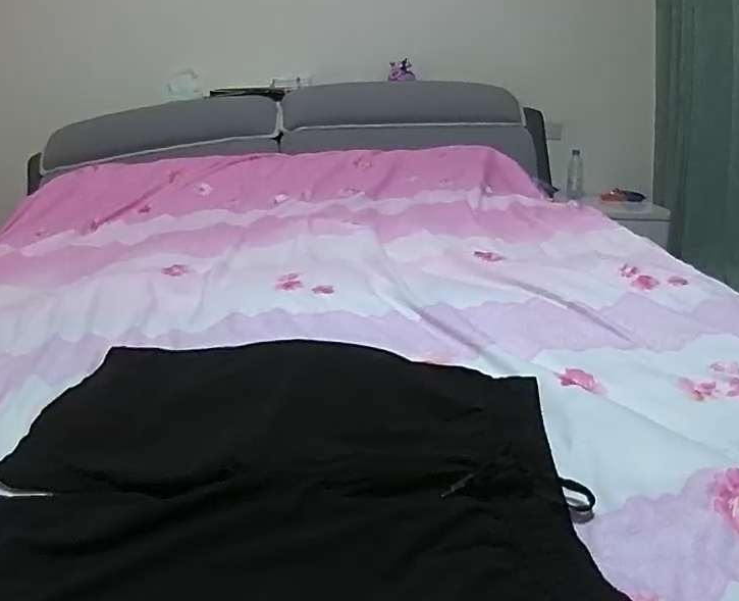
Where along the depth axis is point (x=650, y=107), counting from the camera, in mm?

Approximately 2492 millimetres

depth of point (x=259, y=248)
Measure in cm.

Approximately 115.1 centimetres

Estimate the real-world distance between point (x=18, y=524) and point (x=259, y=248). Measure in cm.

Approximately 74.9 centimetres

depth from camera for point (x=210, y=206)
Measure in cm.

Approximately 160.6 centimetres

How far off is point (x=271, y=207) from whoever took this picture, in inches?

Approximately 60.0 inches

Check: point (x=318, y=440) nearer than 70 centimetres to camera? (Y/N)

Y

